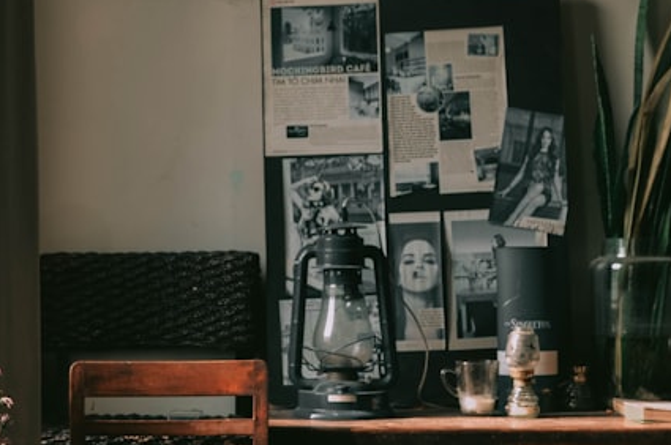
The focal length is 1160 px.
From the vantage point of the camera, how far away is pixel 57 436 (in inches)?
99.7

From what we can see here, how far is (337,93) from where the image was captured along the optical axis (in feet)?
9.53

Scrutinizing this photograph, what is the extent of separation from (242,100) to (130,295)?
1.87ft

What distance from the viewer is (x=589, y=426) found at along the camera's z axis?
244 cm

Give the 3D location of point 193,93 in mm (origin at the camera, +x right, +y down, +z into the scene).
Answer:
(-360, -325, 2930)

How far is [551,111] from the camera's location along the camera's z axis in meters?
2.90

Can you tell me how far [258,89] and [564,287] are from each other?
887 millimetres

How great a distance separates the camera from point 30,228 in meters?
2.23

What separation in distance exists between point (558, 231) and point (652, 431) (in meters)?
0.63

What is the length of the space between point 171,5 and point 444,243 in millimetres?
907

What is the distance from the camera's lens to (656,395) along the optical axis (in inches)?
107

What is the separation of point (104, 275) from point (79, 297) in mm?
83

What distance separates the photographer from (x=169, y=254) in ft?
9.26

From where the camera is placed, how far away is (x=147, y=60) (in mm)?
2932

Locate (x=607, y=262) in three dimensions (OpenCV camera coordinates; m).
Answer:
(0.61, 0.09, 2.75)

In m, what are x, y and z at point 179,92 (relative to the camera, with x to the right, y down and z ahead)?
(-0.40, -0.33, 2.93)

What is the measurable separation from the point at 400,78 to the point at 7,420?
1.51 meters

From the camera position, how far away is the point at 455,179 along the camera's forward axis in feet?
9.52
